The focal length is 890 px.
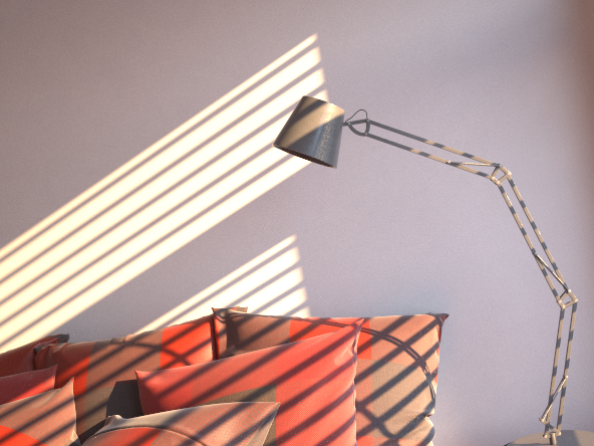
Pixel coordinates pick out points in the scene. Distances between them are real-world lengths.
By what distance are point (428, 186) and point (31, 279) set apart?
1496 mm

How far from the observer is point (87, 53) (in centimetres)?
321

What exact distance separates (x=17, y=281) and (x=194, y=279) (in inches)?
27.2

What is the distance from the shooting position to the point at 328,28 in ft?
9.96

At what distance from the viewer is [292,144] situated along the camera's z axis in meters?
2.45

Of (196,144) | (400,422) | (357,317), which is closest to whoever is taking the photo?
(400,422)

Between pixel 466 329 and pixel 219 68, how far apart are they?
1226 mm

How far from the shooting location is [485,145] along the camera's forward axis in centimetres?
295

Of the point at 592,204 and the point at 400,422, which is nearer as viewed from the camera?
the point at 400,422

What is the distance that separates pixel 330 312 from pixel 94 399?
33.5 inches

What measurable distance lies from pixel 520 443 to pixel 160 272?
1.39m

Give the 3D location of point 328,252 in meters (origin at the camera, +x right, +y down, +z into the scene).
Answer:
(0.11, 0.10, 3.07)

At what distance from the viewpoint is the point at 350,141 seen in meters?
3.04

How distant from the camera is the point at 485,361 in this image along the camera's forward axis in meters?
2.98

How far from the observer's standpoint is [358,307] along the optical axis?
3.06 metres

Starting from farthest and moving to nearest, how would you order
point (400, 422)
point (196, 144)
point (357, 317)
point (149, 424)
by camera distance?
point (196, 144) → point (357, 317) → point (400, 422) → point (149, 424)

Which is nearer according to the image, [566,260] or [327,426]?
[327,426]

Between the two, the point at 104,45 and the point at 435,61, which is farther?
the point at 104,45

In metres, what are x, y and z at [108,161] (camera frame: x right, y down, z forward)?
(-0.67, -0.22, 3.21)

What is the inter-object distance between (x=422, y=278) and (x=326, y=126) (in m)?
0.79

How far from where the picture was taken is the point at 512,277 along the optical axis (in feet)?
9.69

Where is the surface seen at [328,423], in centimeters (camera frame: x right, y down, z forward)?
(9, 54, 238)

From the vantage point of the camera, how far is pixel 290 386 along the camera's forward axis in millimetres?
2452
